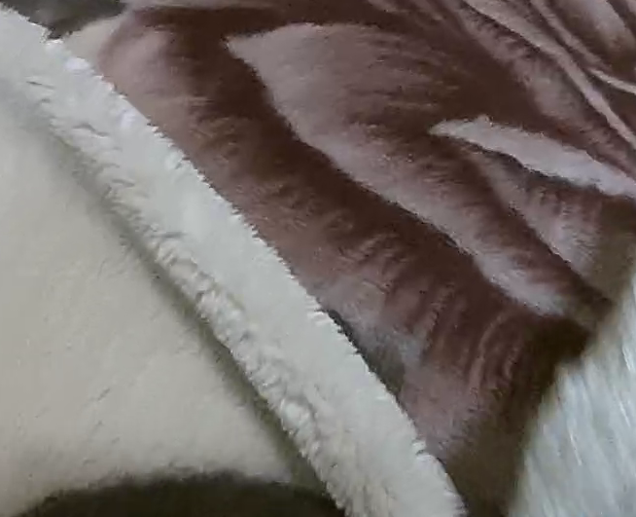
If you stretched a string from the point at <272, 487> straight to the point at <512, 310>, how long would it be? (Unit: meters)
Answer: approx. 0.101 m
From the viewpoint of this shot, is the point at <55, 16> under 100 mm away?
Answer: nope
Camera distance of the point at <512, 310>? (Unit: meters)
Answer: approx. 0.198 m
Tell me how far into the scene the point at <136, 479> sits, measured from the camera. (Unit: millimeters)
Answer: approx. 154 mm
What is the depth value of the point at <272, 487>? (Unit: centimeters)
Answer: approx. 15.9 cm
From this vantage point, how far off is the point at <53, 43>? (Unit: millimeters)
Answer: approx. 201 mm
